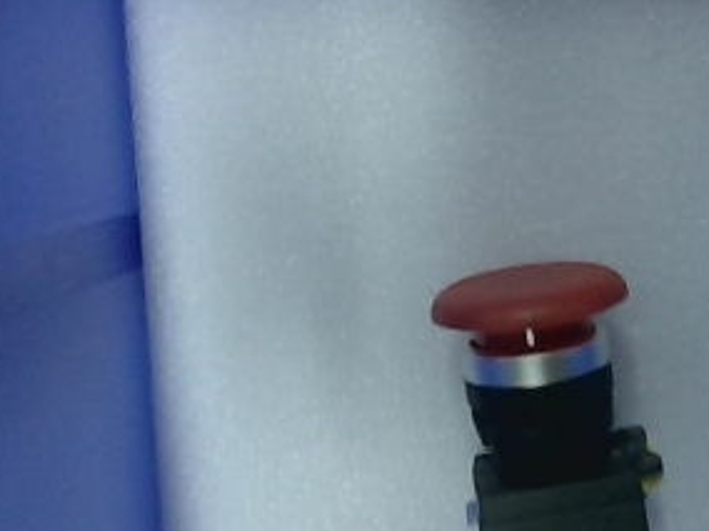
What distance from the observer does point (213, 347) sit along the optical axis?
25.1 cm

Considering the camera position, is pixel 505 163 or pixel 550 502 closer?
pixel 550 502

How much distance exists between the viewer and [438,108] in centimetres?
24.0

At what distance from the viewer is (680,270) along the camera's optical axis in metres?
0.24

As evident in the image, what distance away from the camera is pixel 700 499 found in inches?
9.59

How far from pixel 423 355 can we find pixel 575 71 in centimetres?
6.8

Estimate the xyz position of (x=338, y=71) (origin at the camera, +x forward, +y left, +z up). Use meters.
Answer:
(0.241, 0.003, 0.040)

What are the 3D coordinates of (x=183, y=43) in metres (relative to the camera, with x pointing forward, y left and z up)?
(0.243, 0.035, 0.045)

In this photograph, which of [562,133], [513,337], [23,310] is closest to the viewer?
[23,310]

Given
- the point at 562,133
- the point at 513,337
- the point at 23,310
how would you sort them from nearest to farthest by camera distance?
1. the point at 23,310
2. the point at 513,337
3. the point at 562,133

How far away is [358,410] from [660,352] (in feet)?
0.22

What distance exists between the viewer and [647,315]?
0.789 feet

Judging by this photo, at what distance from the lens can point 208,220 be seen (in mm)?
247

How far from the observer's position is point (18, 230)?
19.4 centimetres

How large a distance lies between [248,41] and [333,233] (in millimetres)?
43

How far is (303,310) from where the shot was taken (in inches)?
9.76

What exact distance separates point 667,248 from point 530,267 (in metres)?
0.03

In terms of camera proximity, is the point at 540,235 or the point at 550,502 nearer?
the point at 550,502

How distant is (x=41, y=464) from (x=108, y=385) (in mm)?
34

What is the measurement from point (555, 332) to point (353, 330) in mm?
50

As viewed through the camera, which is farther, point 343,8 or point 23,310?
point 343,8

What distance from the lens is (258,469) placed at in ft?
0.83

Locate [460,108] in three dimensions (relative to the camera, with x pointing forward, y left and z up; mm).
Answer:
(240, -22, 33)
